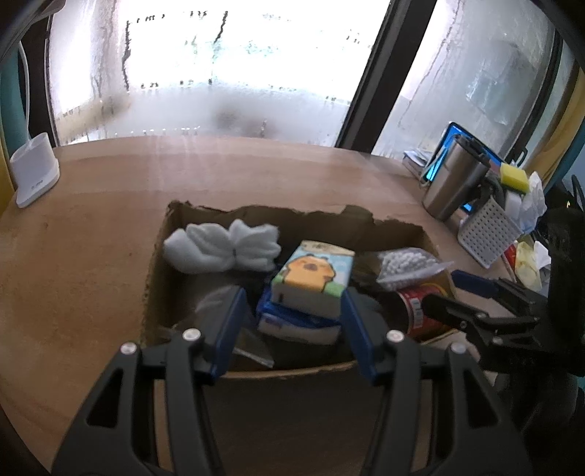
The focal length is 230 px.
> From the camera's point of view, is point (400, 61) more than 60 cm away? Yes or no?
no
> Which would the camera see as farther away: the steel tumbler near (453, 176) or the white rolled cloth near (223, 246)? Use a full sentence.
Of the steel tumbler near (453, 176) and the white rolled cloth near (223, 246), the more distant from the viewpoint is the steel tumbler.
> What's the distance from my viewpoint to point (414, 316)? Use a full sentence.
The camera sees point (414, 316) at a depth of 15.8 cm.
